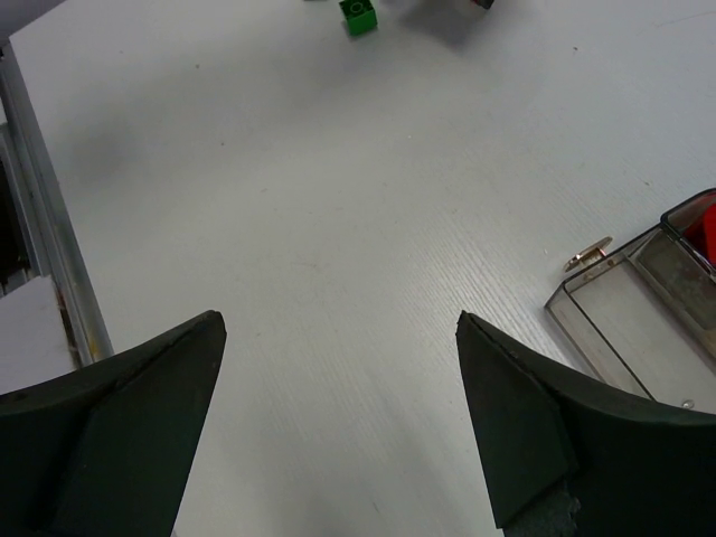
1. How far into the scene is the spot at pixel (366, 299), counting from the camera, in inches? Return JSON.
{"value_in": 15.1}
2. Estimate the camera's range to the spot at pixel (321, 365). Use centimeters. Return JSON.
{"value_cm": 37.3}
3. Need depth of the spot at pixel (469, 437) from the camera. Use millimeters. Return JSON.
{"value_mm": 332}
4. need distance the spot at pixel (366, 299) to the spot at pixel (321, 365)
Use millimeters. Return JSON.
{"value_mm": 68}
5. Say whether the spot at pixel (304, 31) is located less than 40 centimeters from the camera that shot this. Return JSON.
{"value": false}
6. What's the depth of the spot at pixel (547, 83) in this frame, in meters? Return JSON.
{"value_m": 0.410}
